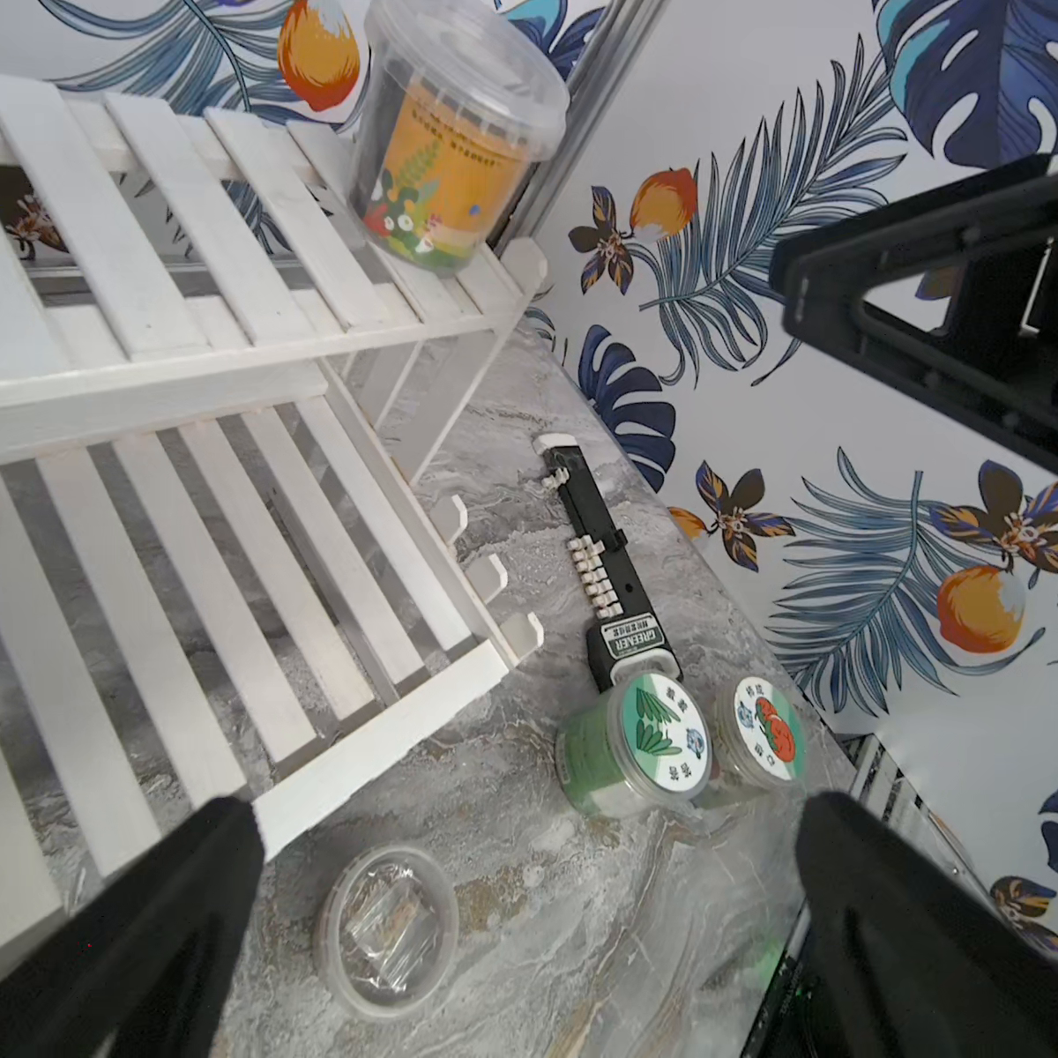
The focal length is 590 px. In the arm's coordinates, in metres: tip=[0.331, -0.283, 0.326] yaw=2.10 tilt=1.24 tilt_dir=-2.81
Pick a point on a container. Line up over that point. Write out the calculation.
Container: pixel (464, 115)
Spot straight below the gripper: (222, 975)
Error right in the image ~ -0.037 m, ignoring height (the point only appears right of the landing spot because of the viewpoint)
Error up in the image ~ 0.176 m
Image right, in the arm's axes = (cos(yaw), sin(yaw)) = (cos(2.10), sin(2.10)) = (-0.505, 0.863)
Image up, in the arm's axes = (-sin(yaw), cos(yaw)) = (-0.863, -0.505)
Move = error right * image right + error up * image up = -0.037 * (-0.505, 0.863) + 0.176 * (-0.863, -0.505) = (-0.133, -0.121) m
Goal = tip + move = (0.331, -0.283) + (-0.133, -0.121) = (0.198, -0.404) m
Distance to move = sqrt((-0.133)**2 + (-0.121)**2) = 0.180 m
Lined up already (within 0.02 m)? 0.180 >= 0.02, so no
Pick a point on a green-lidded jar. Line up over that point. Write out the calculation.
Green-lidded jar: pixel (634, 755)
Spot straight below the gripper: (222, 975)
Error right in the image ~ 0.211 m
Error up in the image ~ 0.113 m
Image right, in the arm's axes = (cos(yaw), sin(yaw)) = (cos(2.10), sin(2.10)) = (-0.505, 0.863)
Image up, in the arm's axes = (-sin(yaw), cos(yaw)) = (-0.863, -0.505)
Move = error right * image right + error up * image up = 0.211 * (-0.505, 0.863) + 0.113 * (-0.863, -0.505) = (-0.204, 0.125) m
Goal = tip + move = (0.331, -0.283) + (-0.204, 0.125) = (0.127, -0.158) m
Distance to move = sqrt((-0.204)**2 + 0.125**2) = 0.239 m
Lined up already (within 0.02 m)? 0.239 >= 0.02, so no
